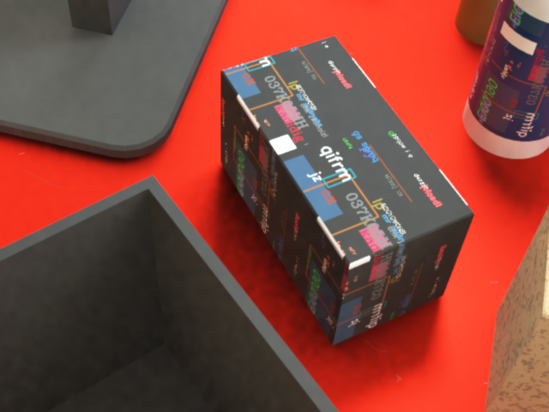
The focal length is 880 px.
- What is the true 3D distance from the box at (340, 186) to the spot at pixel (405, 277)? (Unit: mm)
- 52 mm.
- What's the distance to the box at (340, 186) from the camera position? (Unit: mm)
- 387 mm.
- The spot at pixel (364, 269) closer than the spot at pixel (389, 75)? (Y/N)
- Y.
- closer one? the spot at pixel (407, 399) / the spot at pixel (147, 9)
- The spot at pixel (407, 399).
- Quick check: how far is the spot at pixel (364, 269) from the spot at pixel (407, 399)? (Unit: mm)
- 74 mm.
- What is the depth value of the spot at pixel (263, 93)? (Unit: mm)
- 419 mm.
